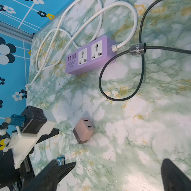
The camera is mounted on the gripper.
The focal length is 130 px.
- Relative to the gripper, how far over to the left or right is the lilac plastic power strip at pixel column 91, row 55? Reply in plain English.
- About 3.8 centimetres to the left, I think.
- In gripper-forward terms, how far away is the lilac plastic power strip at pixel column 91, row 55 from the tips? Reply in plain English.
- 23.5 centimetres or so.
